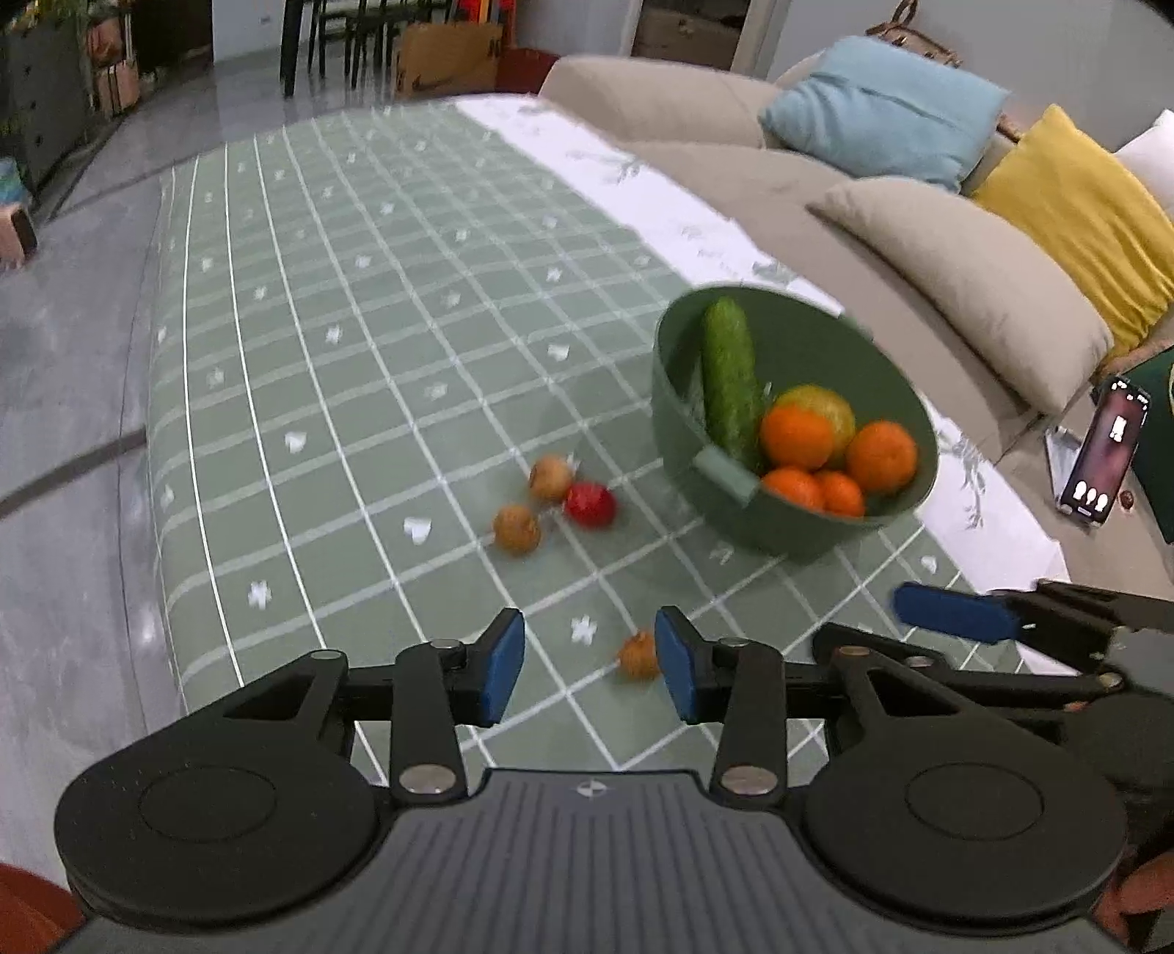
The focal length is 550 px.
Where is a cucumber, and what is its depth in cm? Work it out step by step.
Pixel: (731, 389)
Opposite edges: (703, 388), (759, 383)
Apparent size = √((759 - 703)² + (388 - 383)²) = 56 px
Physical size ≈ 3.5 cm
Depth = focal length × physical size / apparent size = 550 × 3.5 / 56 = 34.4 cm
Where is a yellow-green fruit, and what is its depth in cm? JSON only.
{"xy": [817, 398], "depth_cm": 32.9}
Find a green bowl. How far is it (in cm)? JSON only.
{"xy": [800, 346], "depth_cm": 37.5}
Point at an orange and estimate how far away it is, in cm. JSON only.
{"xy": [882, 452], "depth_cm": 29.2}
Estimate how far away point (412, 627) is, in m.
0.260
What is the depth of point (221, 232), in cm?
44.1
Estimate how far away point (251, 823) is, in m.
0.045
